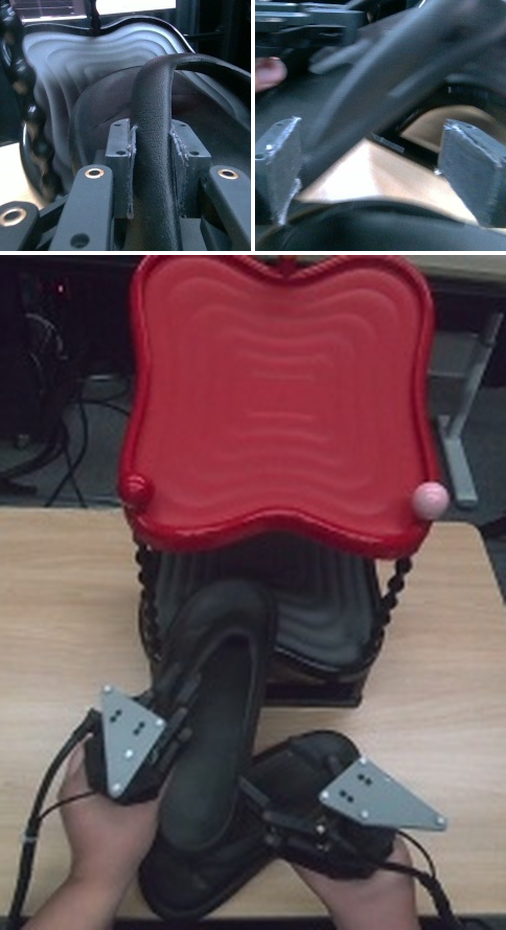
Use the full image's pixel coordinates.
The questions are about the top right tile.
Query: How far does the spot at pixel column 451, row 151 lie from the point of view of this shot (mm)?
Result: 98 millimeters.
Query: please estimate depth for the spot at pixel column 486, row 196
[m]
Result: 0.079 meters.
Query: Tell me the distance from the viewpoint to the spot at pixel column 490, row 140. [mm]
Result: 85 millimeters.
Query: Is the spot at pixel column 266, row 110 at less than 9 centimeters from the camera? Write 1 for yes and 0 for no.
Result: 0
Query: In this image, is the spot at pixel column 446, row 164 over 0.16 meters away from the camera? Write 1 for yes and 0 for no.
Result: 0
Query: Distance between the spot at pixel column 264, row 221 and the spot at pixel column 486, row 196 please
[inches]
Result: 2.8 inches.
